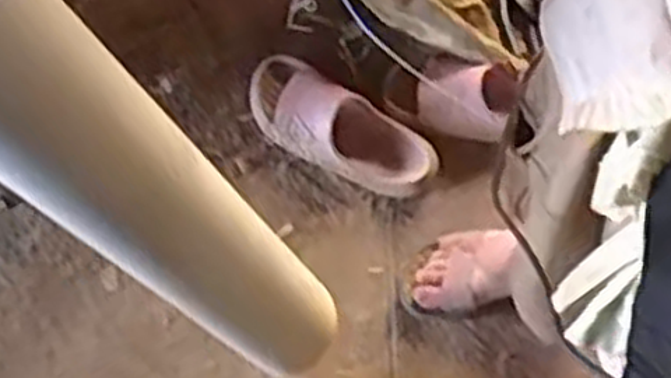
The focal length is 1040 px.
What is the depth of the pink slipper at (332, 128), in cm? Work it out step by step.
Edges: (250, 81), (428, 187)
Physical size across the line of sight ≈ 28.1 cm
Size in the image = √((428 - 250)² + (187 - 81)²) = 207 px
Depth = focal length · physical size / size in the image = 1040 · 28.1 / 207 = 141.2 cm
